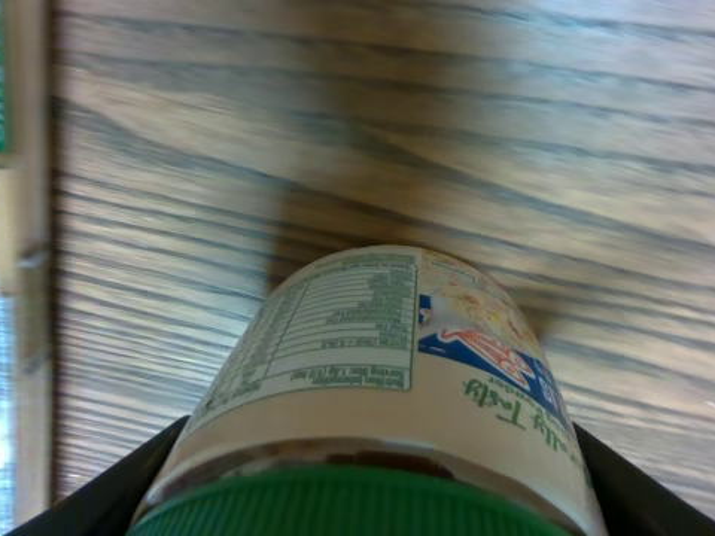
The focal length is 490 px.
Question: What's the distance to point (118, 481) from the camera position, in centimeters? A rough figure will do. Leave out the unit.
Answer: 7

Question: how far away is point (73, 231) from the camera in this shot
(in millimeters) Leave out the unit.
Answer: 113

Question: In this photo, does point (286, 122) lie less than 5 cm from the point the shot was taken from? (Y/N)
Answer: N.

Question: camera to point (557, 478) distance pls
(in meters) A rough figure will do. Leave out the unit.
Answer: 0.06

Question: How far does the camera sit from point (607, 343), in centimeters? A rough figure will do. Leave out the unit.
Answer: 11

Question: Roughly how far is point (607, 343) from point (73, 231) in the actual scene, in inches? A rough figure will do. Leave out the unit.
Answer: 5

